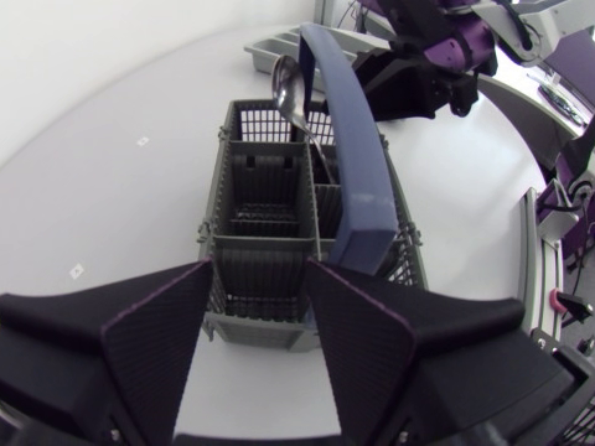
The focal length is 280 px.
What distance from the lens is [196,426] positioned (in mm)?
195

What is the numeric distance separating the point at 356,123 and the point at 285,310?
20.8cm

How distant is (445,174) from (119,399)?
1.589 ft

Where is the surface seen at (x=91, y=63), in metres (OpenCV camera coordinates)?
(-0.442, -0.347, 0.416)

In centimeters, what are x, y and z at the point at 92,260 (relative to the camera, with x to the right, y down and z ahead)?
(-24.0, 5.0, 26.7)

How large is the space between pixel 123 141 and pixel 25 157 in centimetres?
24.0

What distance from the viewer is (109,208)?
310mm

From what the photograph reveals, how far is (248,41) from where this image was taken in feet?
2.13

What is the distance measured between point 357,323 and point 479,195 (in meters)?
0.45

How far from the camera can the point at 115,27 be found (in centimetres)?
41.5

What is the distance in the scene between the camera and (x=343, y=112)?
10.2 cm

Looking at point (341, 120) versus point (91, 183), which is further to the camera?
point (91, 183)

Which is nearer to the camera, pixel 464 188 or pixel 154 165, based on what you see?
pixel 154 165

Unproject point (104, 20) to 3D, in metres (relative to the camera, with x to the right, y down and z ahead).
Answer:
(-0.401, -0.436, 0.378)

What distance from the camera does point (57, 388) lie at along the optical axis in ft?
0.08

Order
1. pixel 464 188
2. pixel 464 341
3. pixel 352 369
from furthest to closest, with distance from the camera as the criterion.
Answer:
pixel 464 188
pixel 352 369
pixel 464 341

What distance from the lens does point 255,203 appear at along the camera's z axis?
30.2 centimetres

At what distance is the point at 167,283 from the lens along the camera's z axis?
6.9 centimetres

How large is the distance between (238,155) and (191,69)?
0.43 m

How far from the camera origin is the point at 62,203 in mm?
302

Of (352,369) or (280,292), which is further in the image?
(280,292)

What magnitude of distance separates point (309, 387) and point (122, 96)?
1.987 ft

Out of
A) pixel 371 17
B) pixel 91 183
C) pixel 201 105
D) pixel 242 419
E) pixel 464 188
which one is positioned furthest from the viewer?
pixel 371 17
